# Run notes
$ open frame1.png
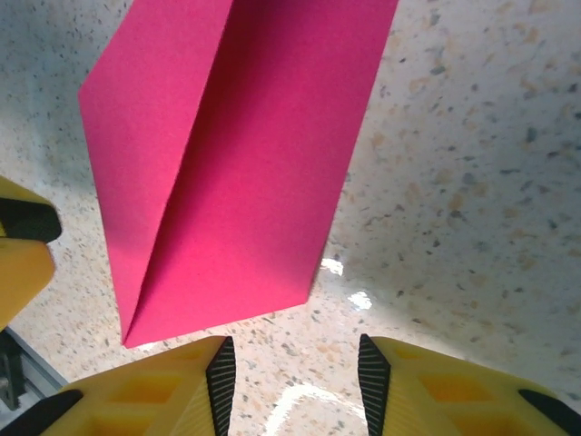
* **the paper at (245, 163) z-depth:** 5 inches
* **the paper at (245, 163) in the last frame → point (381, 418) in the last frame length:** 3 inches
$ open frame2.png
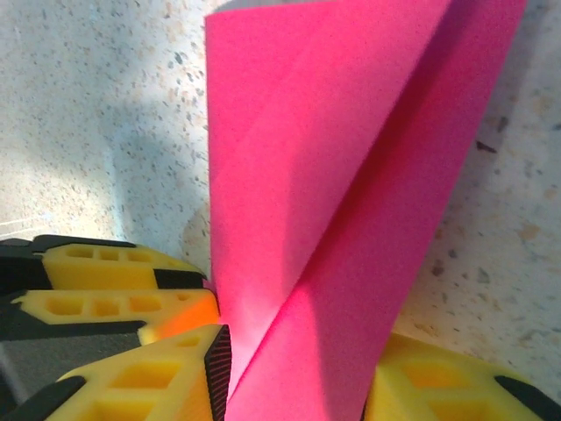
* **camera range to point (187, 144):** 5 inches
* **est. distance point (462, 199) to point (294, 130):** 2 inches
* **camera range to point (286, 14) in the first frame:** 4 inches
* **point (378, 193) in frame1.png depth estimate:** 4 inches
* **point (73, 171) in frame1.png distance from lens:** 7 inches
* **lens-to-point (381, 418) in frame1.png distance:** 3 inches
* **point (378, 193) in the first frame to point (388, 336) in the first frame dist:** 2 inches
